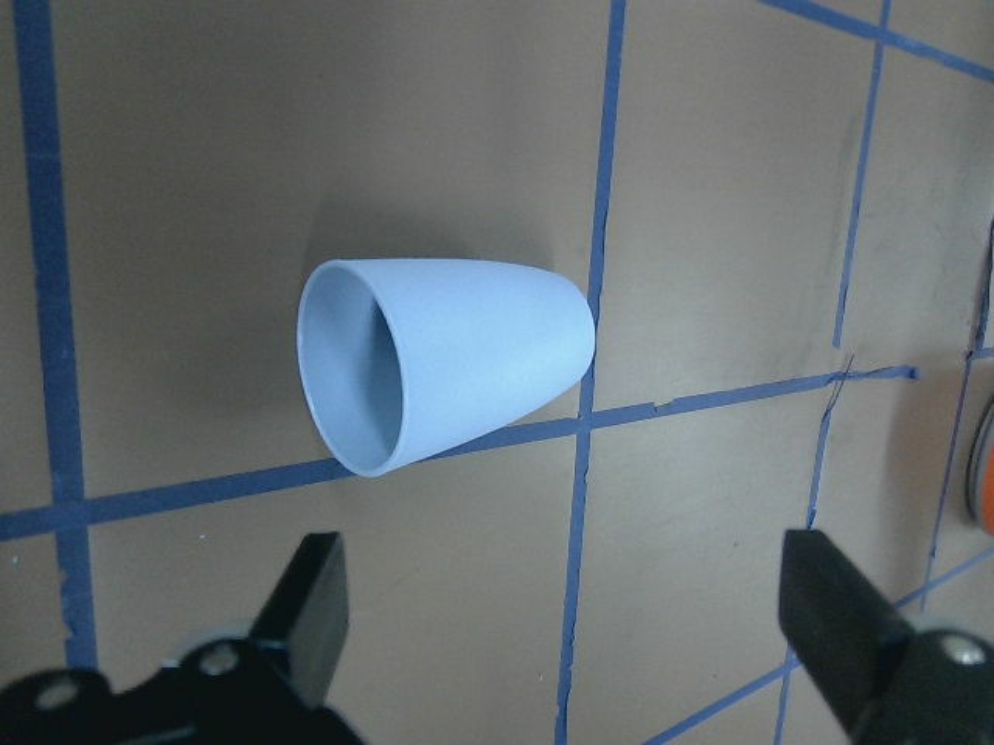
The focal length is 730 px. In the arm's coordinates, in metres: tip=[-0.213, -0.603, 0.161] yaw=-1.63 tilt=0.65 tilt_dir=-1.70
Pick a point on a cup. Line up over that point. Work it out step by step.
Cup: pixel (426, 353)
Going straight down, the gripper lands at: (301, 390)
Error right in the image ≈ 0.022 m
Error up in the image ≈ 0.023 m
Image right, in the arm's axes = (cos(yaw), sin(yaw)) = (cos(-1.63), sin(-1.63)) = (-0.059, -0.998)
Image up, in the arm's axes = (-sin(yaw), cos(yaw)) = (0.998, -0.059)
Move = error right × image right + error up × image up = 0.022 × (-0.059, -0.998) + 0.023 × (0.998, -0.059) = (0.022, -0.023) m
New position = tip + move = (-0.213, -0.603) + (0.022, -0.023) = (-0.191, -0.626) m
Length of the move = √(0.022² + (-0.023)²) = 0.032 m
Lined up before the move (within 0.02 m)? 0.032 ≥ 0.02, so no
